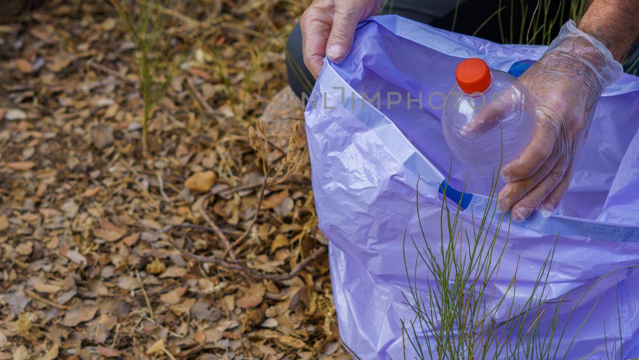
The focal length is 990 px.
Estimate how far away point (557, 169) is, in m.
0.927
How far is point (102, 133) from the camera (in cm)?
133.4
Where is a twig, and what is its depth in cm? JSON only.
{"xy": [251, 272], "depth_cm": 111.9}
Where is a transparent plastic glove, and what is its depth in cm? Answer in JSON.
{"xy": [557, 119], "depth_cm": 91.5}
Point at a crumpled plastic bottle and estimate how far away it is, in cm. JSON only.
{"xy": [485, 122], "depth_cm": 93.1}
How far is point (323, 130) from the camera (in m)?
0.946
